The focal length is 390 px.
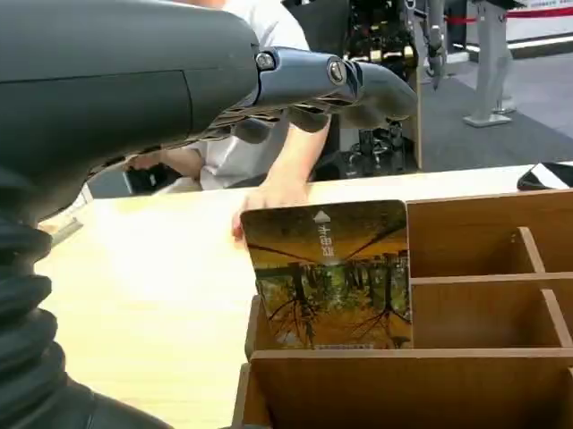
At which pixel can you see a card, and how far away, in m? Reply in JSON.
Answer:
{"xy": [331, 273], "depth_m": 0.125}

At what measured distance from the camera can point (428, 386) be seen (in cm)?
11.2

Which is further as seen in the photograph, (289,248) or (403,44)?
(403,44)

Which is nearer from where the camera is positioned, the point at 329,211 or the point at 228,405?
the point at 329,211

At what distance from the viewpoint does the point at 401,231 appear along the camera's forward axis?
11.4cm

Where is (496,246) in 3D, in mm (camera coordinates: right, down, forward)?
(79, 12, 140)

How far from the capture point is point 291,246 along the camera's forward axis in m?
0.12

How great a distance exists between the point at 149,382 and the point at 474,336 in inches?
8.91

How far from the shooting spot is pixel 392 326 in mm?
128

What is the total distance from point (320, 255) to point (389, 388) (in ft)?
0.15

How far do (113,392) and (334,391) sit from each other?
0.21 metres

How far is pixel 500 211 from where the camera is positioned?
5.32 inches

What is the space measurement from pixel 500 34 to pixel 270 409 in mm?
3327

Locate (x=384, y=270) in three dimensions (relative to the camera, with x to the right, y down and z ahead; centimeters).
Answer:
(3.1, 1.8, 12.1)

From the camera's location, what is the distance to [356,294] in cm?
12.6

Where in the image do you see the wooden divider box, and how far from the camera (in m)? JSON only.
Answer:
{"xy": [546, 223], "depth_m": 0.134}

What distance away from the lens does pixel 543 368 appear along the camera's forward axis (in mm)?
102

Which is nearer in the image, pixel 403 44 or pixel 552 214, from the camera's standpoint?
pixel 552 214

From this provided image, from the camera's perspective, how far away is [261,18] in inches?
25.94
